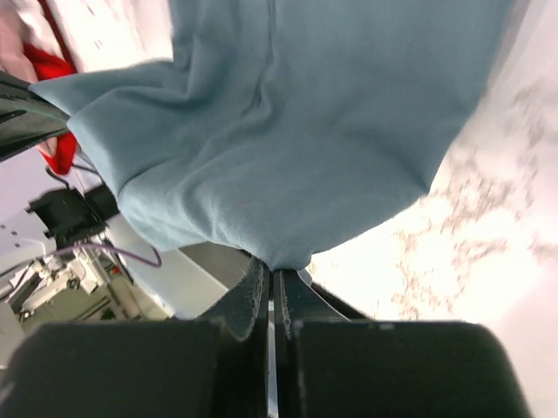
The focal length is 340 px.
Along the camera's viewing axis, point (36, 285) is 132.0 centimetres out.
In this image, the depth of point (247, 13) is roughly 22.4 centimetres.
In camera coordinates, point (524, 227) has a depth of 18.2 centimetres.
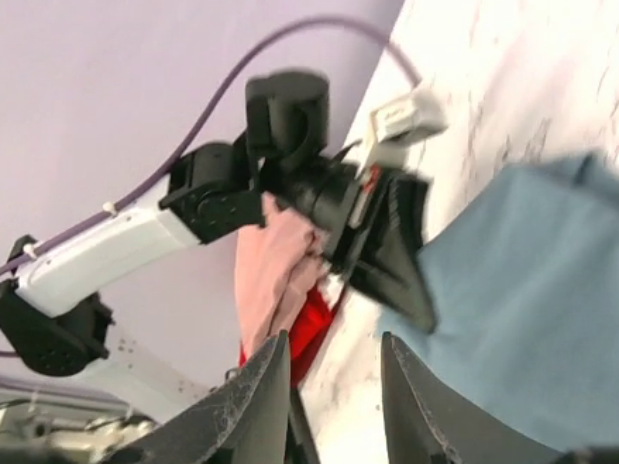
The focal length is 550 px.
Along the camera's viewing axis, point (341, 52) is 89.4 centimetres out.
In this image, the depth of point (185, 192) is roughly 47.5 centimetres.
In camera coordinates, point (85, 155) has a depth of 87.7 centimetres.
